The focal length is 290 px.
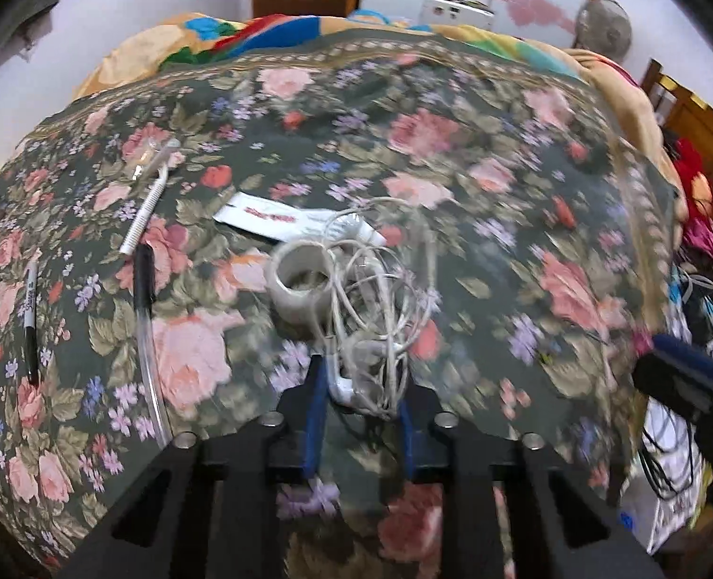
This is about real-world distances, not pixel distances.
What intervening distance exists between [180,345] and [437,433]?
0.397 ft

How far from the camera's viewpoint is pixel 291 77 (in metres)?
0.22

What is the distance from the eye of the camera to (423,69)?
0.667 feet

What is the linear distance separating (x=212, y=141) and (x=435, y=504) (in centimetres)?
29.8

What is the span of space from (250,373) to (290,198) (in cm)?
10.9

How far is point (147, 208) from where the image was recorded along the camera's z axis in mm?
159

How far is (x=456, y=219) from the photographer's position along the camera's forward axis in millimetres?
172

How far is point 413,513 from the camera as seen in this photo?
9.3cm

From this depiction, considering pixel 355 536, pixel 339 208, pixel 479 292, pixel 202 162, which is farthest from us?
pixel 202 162

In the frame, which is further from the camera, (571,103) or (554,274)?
(571,103)

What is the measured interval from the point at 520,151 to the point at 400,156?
4.10 inches

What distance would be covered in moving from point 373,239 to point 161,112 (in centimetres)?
26.5

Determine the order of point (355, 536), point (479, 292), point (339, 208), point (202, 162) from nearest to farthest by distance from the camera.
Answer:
point (355, 536), point (479, 292), point (339, 208), point (202, 162)

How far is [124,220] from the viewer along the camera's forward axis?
0.16 m

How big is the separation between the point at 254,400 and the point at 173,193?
6.30 inches

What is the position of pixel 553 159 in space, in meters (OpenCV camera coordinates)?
(0.179, -0.119, 0.200)

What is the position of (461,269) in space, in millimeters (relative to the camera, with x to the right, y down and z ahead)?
(58, -11, 153)

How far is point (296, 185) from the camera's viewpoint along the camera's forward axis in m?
0.18

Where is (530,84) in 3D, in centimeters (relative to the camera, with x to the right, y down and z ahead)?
(17.8, -21.2, 20.2)

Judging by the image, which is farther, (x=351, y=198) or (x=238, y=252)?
(x=351, y=198)

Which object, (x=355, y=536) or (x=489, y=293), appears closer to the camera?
(x=355, y=536)

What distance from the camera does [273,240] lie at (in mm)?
156

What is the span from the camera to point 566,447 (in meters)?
0.10
